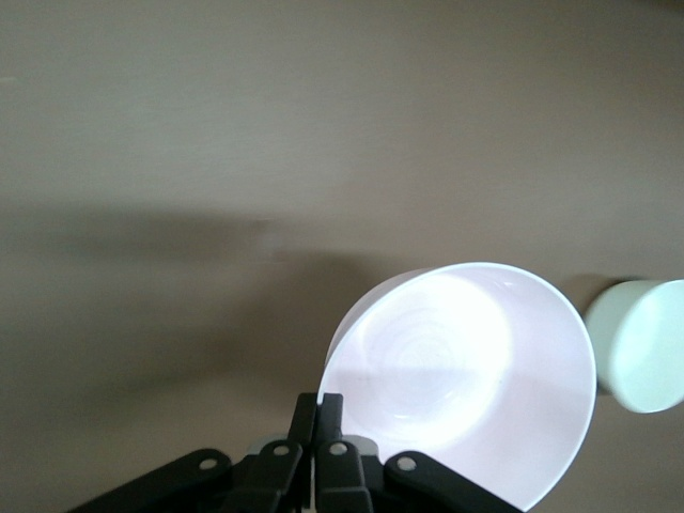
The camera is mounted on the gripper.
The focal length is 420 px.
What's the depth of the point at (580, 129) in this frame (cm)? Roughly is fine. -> 33 centimeters.
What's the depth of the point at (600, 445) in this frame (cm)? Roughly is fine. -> 40 centimeters.
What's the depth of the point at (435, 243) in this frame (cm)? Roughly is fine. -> 31 centimeters.
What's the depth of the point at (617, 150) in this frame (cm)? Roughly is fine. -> 34 centimeters.
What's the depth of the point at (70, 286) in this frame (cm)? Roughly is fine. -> 24 centimeters.
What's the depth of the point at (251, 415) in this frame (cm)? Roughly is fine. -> 29 centimeters.
